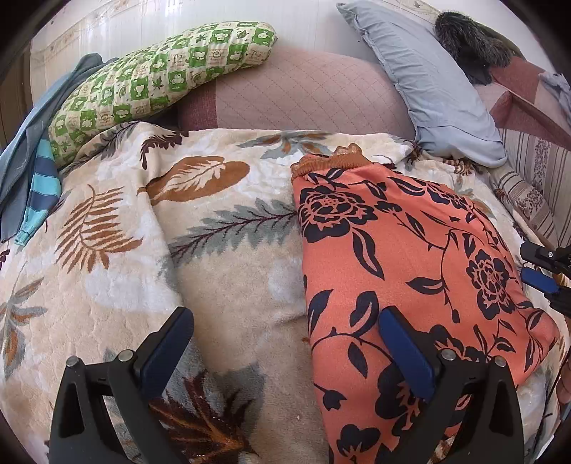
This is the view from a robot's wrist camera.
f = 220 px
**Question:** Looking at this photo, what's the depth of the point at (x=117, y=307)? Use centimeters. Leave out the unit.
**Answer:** 13.6

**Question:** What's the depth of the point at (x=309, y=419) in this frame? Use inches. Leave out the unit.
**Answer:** 4.1

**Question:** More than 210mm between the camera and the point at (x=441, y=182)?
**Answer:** Yes

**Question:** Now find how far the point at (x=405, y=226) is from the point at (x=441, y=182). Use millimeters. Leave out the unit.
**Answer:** 264

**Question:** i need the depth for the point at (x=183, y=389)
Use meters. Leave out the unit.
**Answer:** 0.099

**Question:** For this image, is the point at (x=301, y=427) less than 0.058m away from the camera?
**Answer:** No

